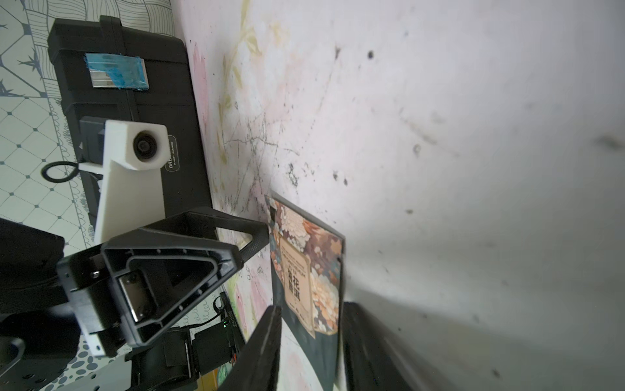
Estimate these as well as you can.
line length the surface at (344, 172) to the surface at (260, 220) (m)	0.121
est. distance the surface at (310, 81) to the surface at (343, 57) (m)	0.023
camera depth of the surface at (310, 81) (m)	0.097
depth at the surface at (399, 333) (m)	0.076
